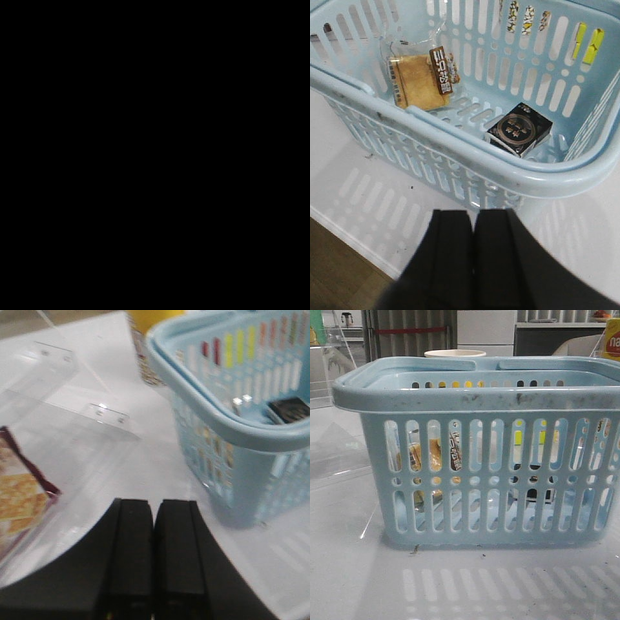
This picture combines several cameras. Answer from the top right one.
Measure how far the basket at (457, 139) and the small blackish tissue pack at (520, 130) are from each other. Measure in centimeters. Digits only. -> 20.3
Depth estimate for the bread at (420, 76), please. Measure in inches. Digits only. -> 16.1
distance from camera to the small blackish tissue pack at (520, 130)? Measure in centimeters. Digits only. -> 40.1
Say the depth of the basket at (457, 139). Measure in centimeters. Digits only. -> 21.3
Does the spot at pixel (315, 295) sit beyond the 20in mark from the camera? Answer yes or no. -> yes
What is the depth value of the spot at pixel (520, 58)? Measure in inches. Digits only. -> 15.4
